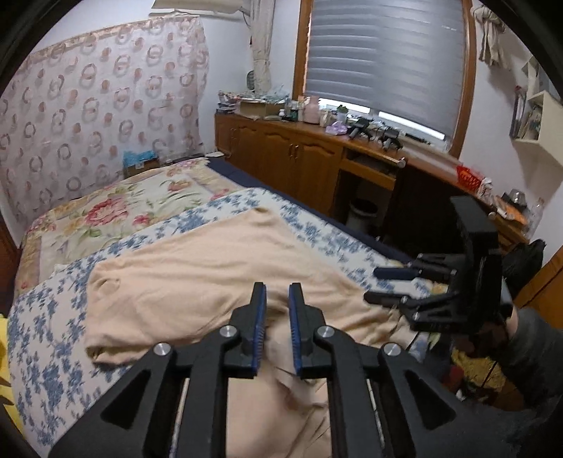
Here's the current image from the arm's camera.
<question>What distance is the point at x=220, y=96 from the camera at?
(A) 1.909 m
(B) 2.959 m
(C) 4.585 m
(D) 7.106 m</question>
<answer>(A) 1.909 m</answer>
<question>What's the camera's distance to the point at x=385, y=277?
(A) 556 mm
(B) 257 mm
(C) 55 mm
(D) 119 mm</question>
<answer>(B) 257 mm</answer>
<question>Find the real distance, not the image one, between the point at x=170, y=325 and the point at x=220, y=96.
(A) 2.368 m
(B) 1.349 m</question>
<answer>(A) 2.368 m</answer>
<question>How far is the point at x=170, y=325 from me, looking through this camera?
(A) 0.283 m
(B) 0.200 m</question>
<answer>(B) 0.200 m</answer>
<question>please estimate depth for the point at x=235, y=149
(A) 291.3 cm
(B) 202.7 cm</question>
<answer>(B) 202.7 cm</answer>
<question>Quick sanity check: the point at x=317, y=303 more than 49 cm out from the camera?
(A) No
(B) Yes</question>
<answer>(A) No</answer>
